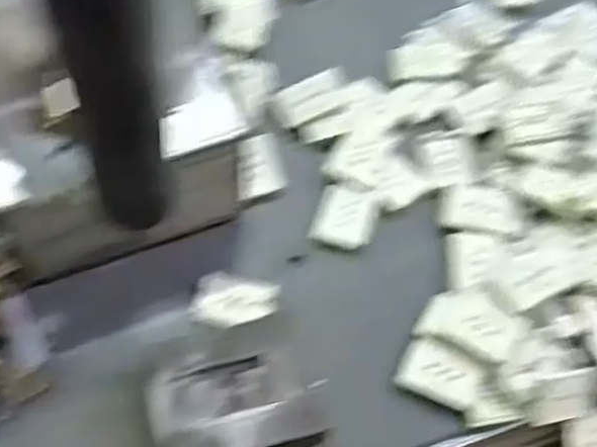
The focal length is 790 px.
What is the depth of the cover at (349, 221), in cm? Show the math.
Opposite edges: (354, 188), (336, 249)
Physical size ≈ 3.6 cm
Apparent size = √((354 − 336)² + (249 − 188)²) = 64 px
Distance = focal length × physical size / apparent size = 790 × 3.6 / 64 = 44.4 cm
